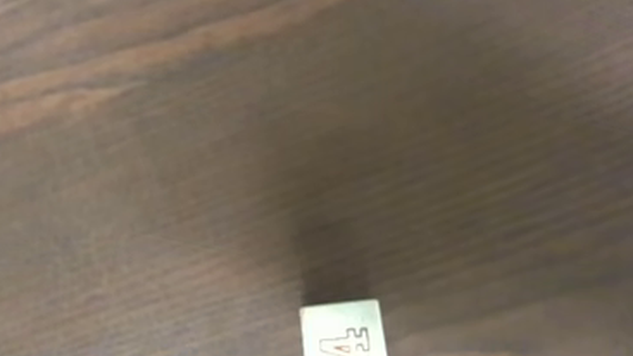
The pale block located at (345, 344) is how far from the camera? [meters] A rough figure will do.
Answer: Approximately 0.20 meters.
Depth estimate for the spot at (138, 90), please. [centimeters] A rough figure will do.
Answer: Maybe 28 centimeters.
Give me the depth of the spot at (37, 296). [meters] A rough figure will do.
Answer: About 0.24 meters from the camera.
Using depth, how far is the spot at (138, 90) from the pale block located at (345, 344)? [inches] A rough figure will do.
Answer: Straight line: 6 inches.
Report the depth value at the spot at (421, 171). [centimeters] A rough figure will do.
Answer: The spot at (421, 171) sits about 26 centimeters away.
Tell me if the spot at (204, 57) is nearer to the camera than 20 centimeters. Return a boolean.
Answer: false
